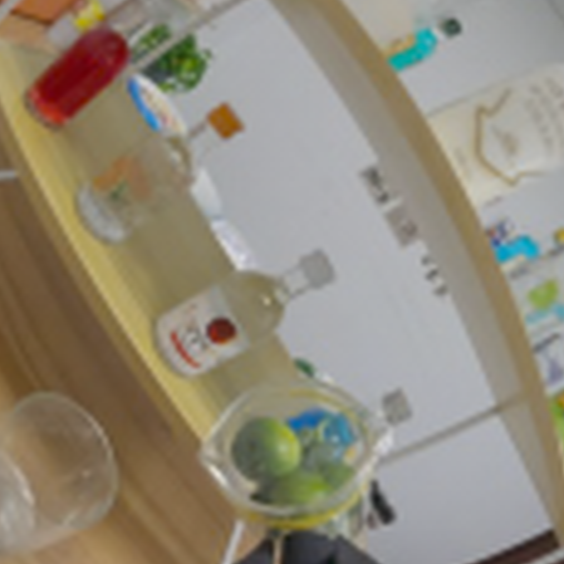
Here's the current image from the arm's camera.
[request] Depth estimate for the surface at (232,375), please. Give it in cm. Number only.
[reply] 28.1
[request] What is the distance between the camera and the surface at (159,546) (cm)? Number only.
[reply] 32.1
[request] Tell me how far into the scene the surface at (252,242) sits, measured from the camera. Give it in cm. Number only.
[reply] 206.6
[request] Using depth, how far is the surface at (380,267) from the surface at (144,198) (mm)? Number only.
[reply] 1863
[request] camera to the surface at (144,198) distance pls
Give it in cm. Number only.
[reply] 20.9
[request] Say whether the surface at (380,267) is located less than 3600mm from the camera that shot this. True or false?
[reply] true
